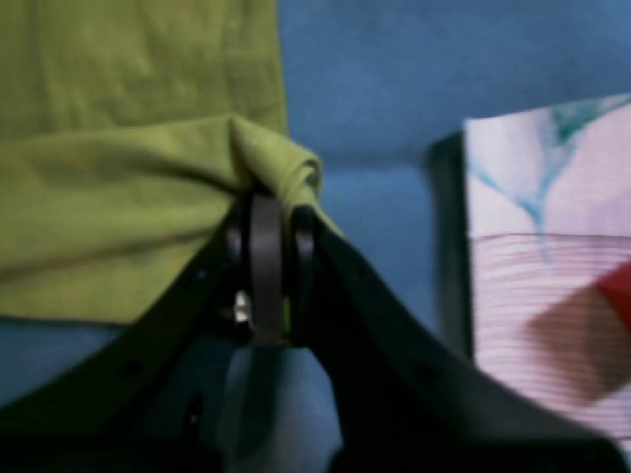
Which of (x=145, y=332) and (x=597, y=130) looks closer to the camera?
(x=145, y=332)

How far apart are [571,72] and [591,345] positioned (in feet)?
0.273

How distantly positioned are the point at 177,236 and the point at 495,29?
0.120 meters

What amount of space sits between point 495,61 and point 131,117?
126mm

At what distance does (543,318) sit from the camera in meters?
0.120

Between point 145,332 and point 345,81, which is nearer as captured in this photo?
point 145,332

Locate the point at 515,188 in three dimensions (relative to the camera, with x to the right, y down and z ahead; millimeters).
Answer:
(61, -15, 118)

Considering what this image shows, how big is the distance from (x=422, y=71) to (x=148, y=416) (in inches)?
4.76

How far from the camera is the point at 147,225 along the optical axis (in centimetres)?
11.6

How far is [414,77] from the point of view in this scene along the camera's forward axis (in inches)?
4.75

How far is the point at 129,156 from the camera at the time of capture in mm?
114

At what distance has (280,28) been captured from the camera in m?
0.125

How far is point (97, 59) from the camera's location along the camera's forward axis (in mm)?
128

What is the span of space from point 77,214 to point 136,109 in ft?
0.147

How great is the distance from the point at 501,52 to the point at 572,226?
0.058 metres

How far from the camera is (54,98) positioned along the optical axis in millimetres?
130

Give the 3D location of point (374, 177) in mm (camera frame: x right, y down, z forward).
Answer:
(20, -20, 124)

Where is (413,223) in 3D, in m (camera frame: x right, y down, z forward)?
(0.032, -0.004, 0.124)

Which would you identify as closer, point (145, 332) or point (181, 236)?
point (145, 332)

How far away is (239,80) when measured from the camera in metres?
0.126

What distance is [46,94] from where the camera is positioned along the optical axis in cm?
13.0
